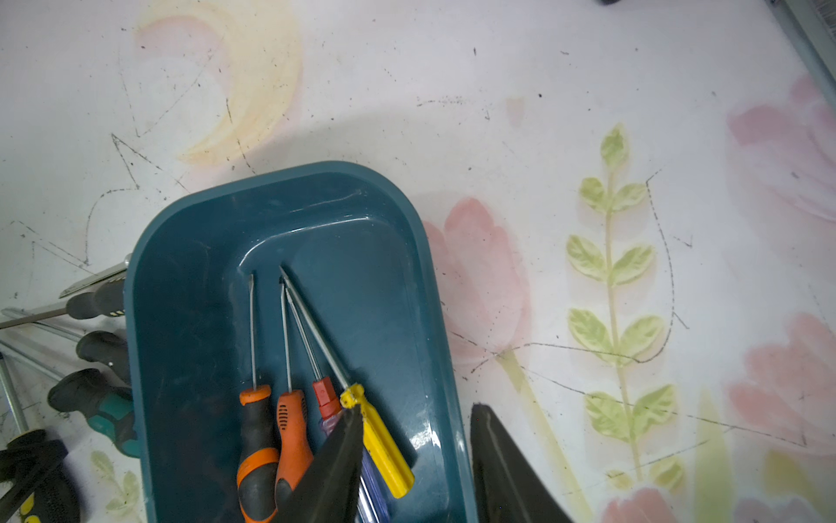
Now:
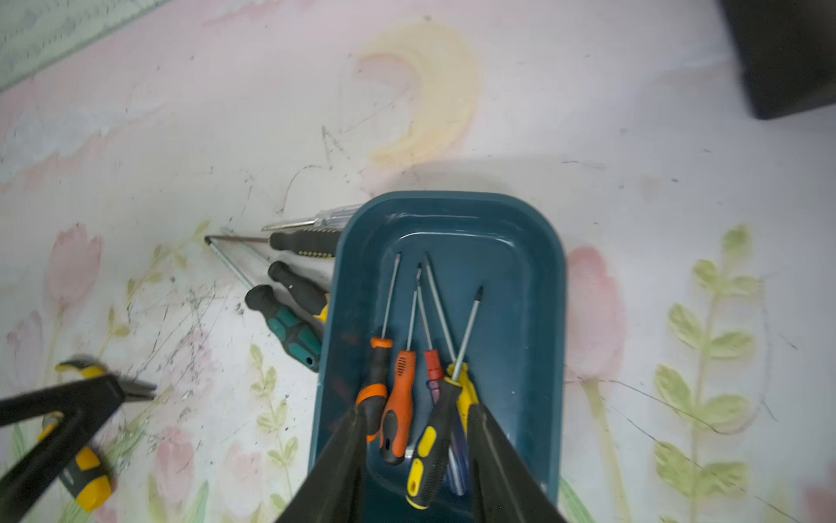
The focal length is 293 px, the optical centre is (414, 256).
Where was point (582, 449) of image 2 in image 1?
[514, 432]
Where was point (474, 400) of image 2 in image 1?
[379, 427]
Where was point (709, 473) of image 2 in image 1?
[642, 408]
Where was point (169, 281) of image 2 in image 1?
out of view
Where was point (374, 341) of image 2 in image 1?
[243, 397]
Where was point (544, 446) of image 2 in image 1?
[458, 465]
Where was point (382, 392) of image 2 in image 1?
[268, 459]
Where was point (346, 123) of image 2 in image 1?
[143, 121]
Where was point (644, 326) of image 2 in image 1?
[545, 271]
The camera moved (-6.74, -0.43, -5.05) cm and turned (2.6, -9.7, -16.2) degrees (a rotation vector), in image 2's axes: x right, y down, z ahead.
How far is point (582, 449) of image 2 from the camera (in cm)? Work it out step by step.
In image 1: (514, 432)
Lens distortion: small, but non-square pixels can throw off triangulation
Estimated depth ≈ 22.6 cm
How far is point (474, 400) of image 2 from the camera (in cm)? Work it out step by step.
In image 1: (379, 427)
Lens distortion: small, but non-square pixels can throw off triangulation
Estimated depth ≈ 23.8 cm
